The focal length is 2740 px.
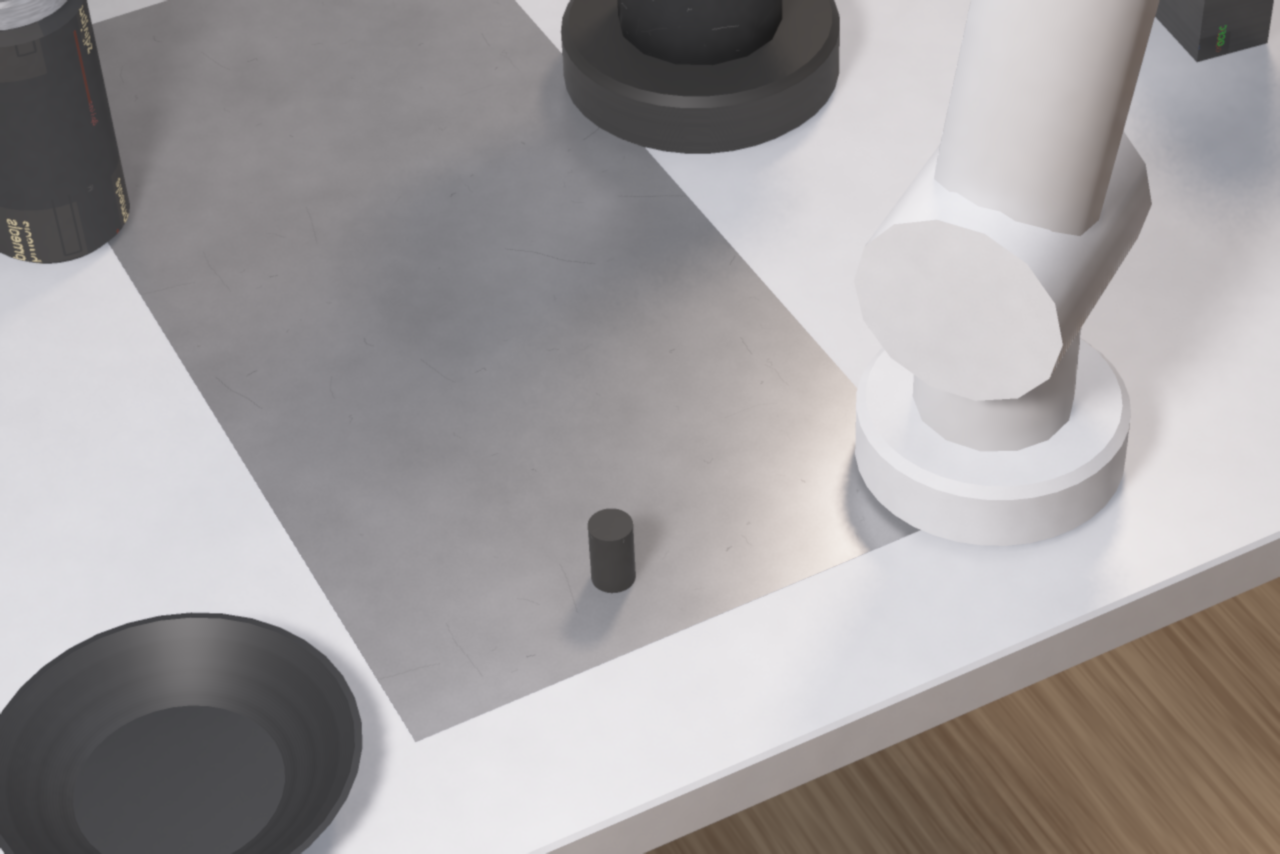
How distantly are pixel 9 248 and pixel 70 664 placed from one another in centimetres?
28.1

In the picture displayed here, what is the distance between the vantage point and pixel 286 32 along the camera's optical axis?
1.433m

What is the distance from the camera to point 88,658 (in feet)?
3.583

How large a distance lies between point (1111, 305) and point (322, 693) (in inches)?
16.40

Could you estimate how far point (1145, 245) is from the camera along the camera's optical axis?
1285mm

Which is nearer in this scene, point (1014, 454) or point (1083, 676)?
point (1014, 454)

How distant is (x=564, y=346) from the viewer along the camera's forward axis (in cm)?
124.7

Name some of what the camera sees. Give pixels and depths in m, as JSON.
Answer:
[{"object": "plate", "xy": [178, 742], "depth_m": 1.080}]

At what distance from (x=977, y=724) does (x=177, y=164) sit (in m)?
0.802

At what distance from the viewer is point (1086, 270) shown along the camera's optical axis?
106.7 cm

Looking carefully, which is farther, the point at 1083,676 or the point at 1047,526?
the point at 1083,676

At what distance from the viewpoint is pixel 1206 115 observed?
4.444 feet

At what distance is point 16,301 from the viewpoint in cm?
128.4

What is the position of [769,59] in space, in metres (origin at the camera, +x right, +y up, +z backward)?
(0.063, 0.180, -1.342)

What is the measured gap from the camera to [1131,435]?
1.193 meters

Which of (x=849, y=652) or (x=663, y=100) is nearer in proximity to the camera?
(x=849, y=652)

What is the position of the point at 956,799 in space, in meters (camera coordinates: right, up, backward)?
(0.216, -0.254, -1.867)

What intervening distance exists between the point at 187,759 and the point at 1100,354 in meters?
0.422
